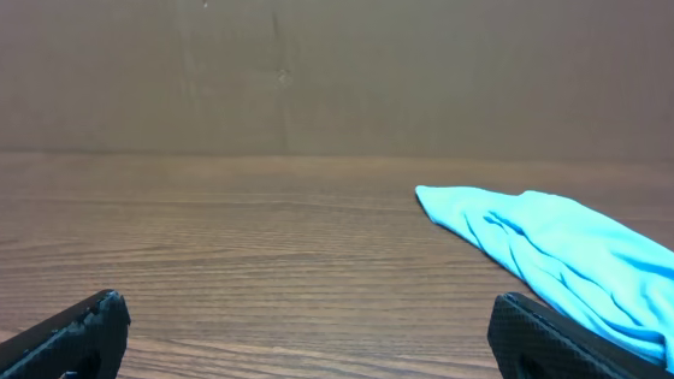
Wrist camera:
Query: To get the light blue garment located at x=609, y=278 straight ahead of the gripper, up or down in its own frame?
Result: Down.
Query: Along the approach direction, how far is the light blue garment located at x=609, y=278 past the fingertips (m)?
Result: 0.194m.
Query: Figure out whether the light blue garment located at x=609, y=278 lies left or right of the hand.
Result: Right.
